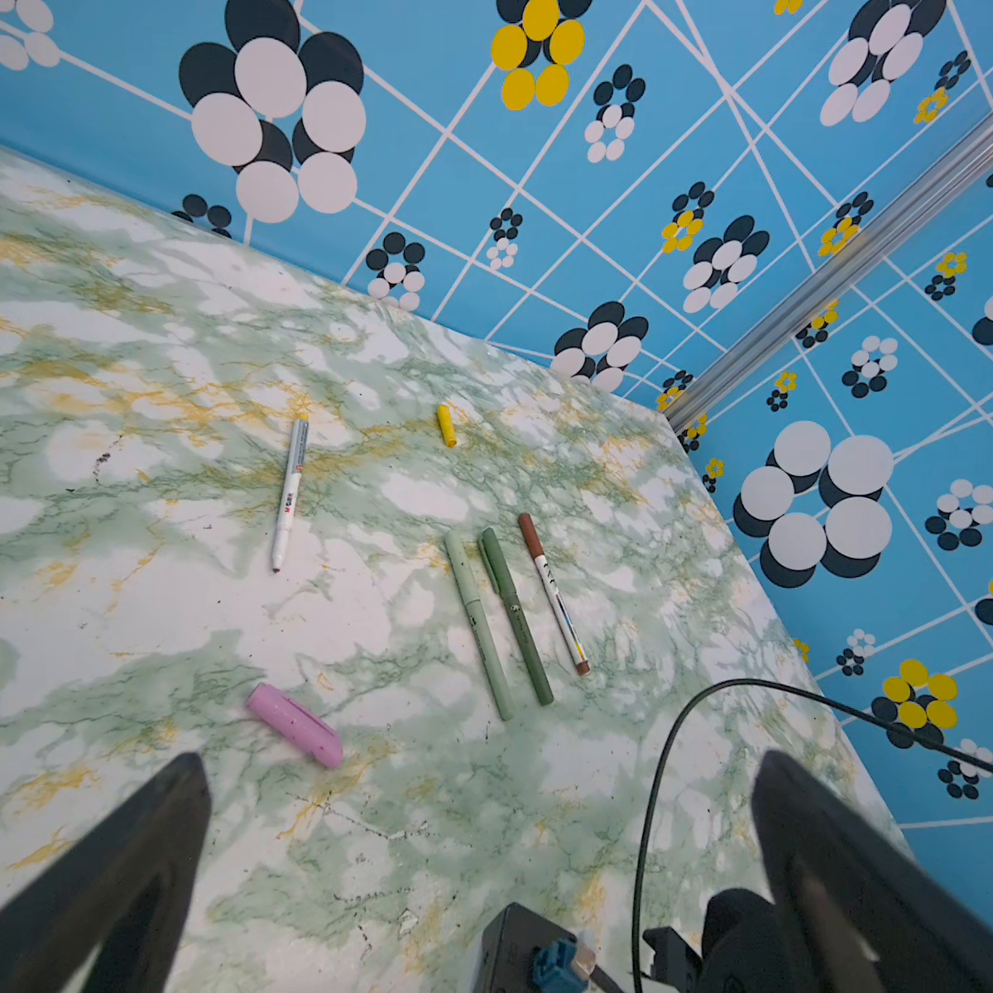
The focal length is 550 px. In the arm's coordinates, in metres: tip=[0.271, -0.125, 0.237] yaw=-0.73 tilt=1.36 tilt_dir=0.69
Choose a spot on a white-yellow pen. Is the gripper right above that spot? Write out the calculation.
White-yellow pen: at (288, 495)
Where the gripper would land: (137, 986)
Error right in the picture ≈ -0.005 m (as if seen from straight overhead; perspective puts the point's pixel right of the landing spot)
Error up in the picture ≈ 0.232 m
Picture right, in the arm's axes = (cos(yaw), sin(yaw)) = (cos(-0.73), sin(-0.73)) = (0.745, -0.667)
Picture up, in the arm's axes = (-sin(yaw), cos(yaw)) = (0.667, 0.745)
Move = error right · picture right + error up · picture up = -0.005 · (0.745, -0.667) + 0.232 · (0.667, 0.745) = (0.151, 0.176) m
Target = tip + move = (0.271, -0.125) + (0.151, 0.176) = (0.422, 0.051) m
Length of the move = √(0.151² + 0.176²) = 0.232 m
Lined up (within 0.02 m)? 0.232 ≥ 0.02, so no
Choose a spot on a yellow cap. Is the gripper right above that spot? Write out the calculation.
Yellow cap: at (445, 426)
Where the gripper would land: (137, 986)
Error right in the picture ≈ 0.112 m
Error up in the picture ≈ 0.381 m
Picture right, in the arm's axes = (cos(yaw), sin(yaw)) = (cos(-0.73), sin(-0.73)) = (0.745, -0.667)
Picture up, in the arm's axes = (-sin(yaw), cos(yaw)) = (0.667, 0.745)
Move = error right · picture right + error up · picture up = 0.112 · (0.745, -0.667) + 0.381 · (0.667, 0.745) = (0.338, 0.209) m
Target = tip + move = (0.271, -0.125) + (0.338, 0.209) = (0.609, 0.084) m
Length of the move = √(0.338² + 0.209²) = 0.397 m
Lined up (within 0.02 m)? 0.397 ≥ 0.02, so no
